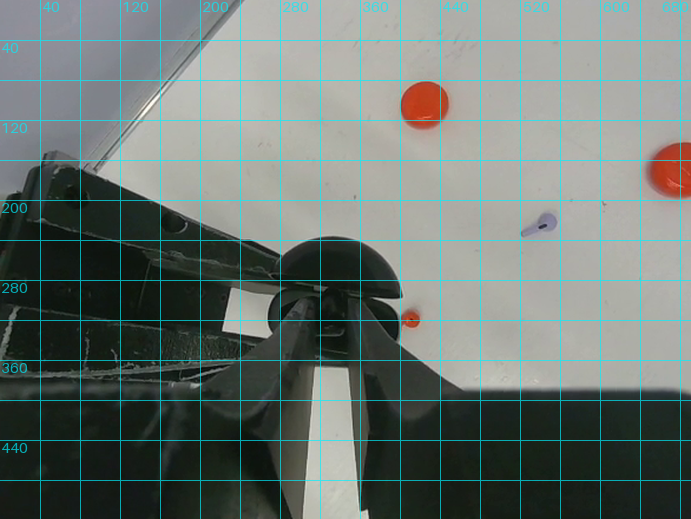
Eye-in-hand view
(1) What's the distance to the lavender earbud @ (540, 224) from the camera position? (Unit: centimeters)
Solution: approx. 42.9 centimeters
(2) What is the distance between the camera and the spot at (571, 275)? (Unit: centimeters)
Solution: approx. 42.0 centimeters
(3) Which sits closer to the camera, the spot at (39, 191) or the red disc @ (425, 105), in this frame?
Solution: the spot at (39, 191)
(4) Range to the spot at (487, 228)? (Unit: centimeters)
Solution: approx. 44.6 centimeters
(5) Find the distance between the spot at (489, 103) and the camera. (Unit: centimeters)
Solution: approx. 47.0 centimeters
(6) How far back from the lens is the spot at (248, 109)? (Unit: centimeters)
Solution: approx. 53.7 centimeters
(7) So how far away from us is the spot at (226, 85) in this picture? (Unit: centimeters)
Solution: approx. 55.1 centimeters
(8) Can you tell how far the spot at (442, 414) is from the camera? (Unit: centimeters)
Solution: approx. 4.0 centimeters
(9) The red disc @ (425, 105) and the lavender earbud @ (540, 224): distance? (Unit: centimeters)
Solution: approx. 16.5 centimeters
